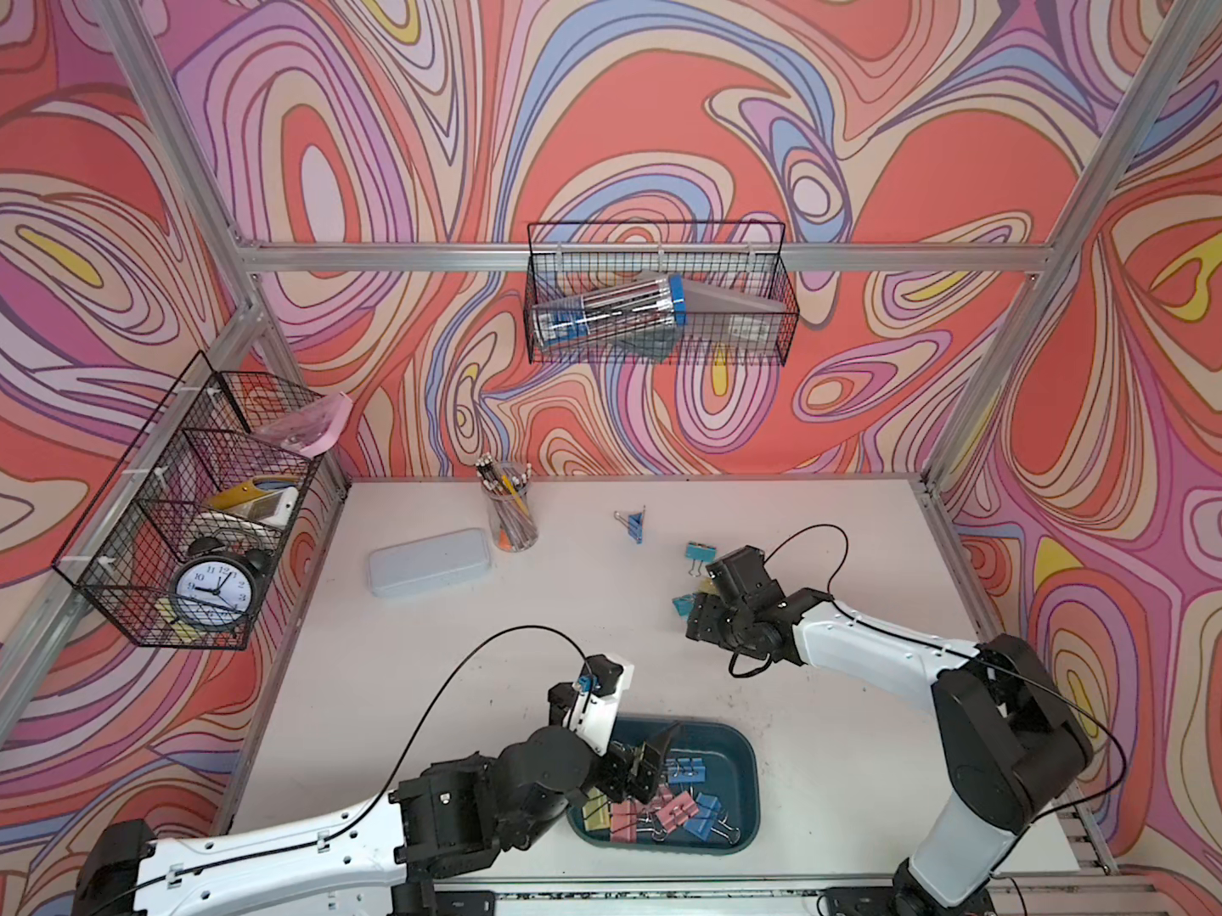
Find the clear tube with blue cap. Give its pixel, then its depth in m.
(656, 303), 0.796 m
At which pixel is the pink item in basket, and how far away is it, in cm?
(310, 429), 78.5 cm
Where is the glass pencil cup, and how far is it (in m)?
(513, 511), 1.054 m
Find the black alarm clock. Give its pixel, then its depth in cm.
(216, 589), 69.0 cm
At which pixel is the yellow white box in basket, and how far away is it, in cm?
(270, 498), 75.9 cm
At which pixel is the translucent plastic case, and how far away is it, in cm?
(430, 562), 108.6 cm
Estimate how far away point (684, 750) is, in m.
0.877
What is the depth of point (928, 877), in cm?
63.7
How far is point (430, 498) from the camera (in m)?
1.259
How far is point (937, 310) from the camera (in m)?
1.005
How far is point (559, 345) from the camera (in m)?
0.835
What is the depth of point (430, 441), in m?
1.196
